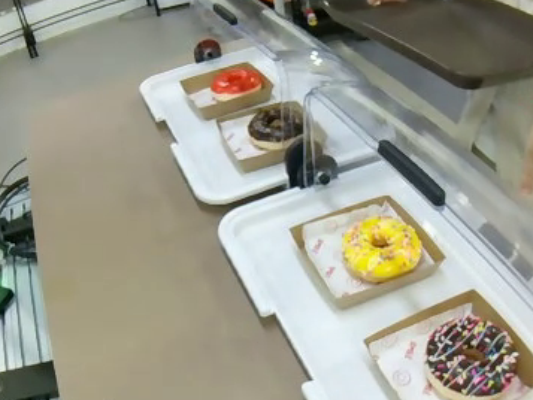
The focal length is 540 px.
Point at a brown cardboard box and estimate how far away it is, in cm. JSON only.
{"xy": [420, 273], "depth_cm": 60.3}
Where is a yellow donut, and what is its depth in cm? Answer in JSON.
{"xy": [381, 245], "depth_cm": 63.5}
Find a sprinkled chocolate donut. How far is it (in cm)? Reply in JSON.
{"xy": [471, 352], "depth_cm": 51.1}
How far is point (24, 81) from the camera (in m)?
3.318
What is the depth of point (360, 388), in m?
0.531
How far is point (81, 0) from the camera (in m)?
3.815
